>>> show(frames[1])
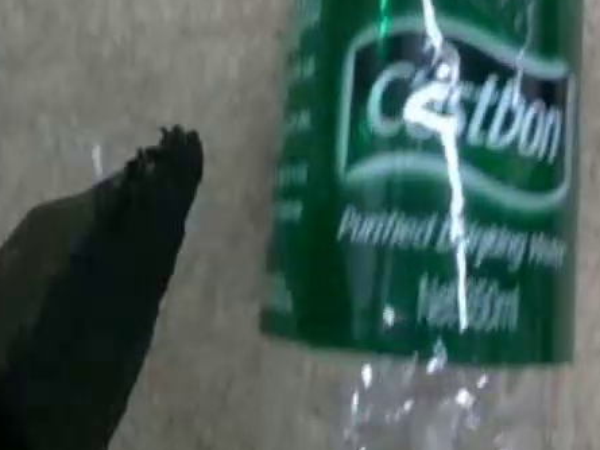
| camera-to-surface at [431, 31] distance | 103 millimeters |
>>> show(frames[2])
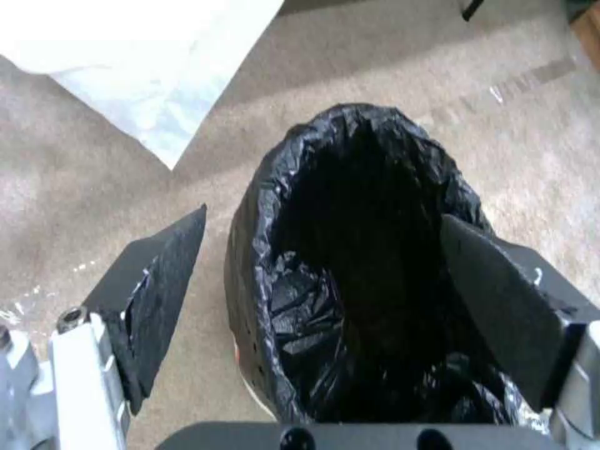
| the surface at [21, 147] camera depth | 433 millimeters |
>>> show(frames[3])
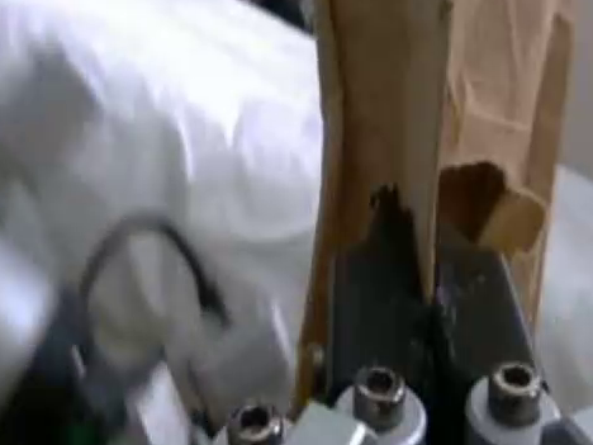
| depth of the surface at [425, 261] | 120 millimeters |
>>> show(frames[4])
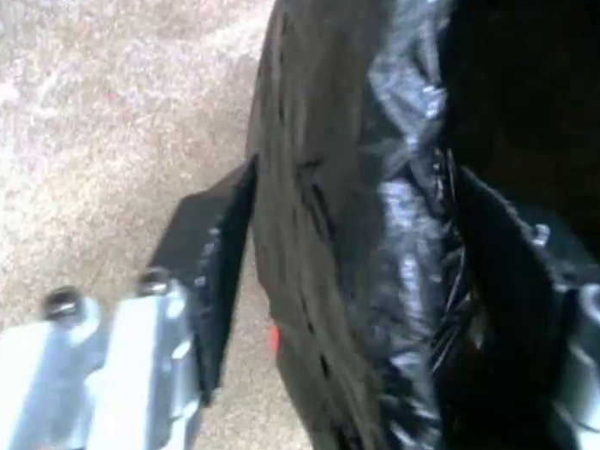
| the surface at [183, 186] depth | 327 millimeters |
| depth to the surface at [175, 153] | 326 millimeters |
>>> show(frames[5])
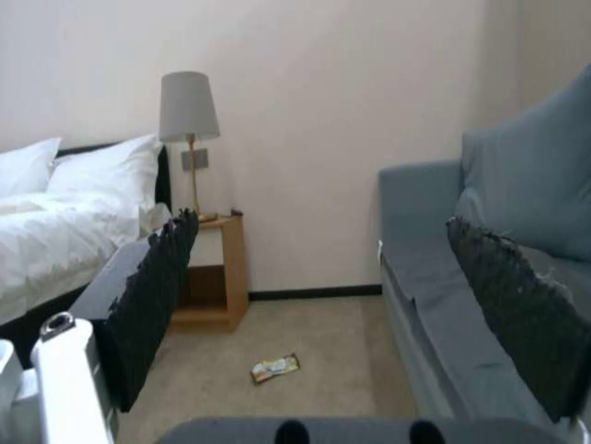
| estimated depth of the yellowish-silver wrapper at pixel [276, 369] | 1197 millimeters |
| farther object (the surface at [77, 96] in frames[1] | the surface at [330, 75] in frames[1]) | the surface at [77, 96] in frames[1] |
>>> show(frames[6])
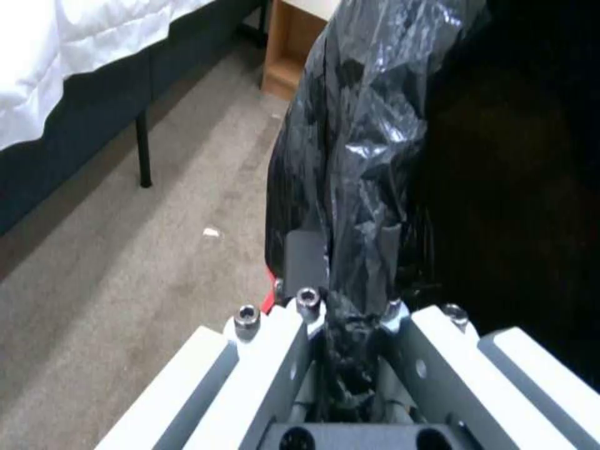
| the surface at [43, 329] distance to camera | 527 millimeters |
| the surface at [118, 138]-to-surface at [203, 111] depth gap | 193 millimeters |
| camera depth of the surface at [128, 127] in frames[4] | 317 millimeters |
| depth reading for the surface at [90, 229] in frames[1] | 95 millimeters |
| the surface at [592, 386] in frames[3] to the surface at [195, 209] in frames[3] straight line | 449 millimeters |
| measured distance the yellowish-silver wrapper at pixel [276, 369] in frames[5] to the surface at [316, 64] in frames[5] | 1267 millimeters |
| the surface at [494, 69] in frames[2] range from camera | 888 millimeters |
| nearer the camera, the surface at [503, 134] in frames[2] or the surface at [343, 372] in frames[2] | the surface at [343, 372] in frames[2] |
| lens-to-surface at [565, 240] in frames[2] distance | 808 millimeters |
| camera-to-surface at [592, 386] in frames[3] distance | 652 millimeters |
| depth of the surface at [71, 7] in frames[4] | 309 millimeters |
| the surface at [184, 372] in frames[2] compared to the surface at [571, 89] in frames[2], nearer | the surface at [184, 372] in frames[2] |
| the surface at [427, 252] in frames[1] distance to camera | 101 millimeters |
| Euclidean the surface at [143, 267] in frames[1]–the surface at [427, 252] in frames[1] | 43 millimeters |
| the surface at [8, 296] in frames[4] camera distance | 290 millimeters |
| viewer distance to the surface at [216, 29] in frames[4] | 339 millimeters |
